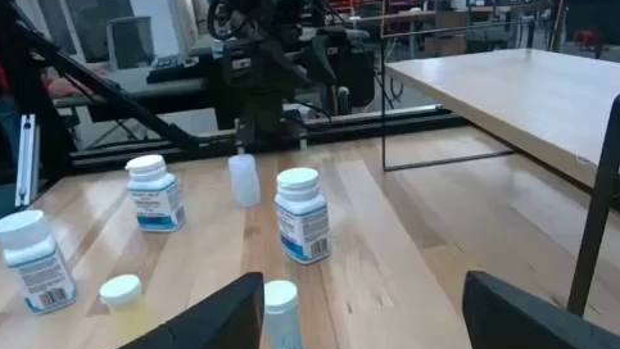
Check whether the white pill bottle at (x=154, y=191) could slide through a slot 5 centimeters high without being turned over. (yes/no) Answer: no
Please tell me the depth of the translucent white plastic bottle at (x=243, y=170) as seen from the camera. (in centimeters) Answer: 52.0
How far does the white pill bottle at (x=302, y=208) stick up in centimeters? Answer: 8.5
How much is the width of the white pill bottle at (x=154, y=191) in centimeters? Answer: 5.1
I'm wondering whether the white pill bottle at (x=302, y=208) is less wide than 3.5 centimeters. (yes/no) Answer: no
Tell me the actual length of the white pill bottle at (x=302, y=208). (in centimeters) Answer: 9.2
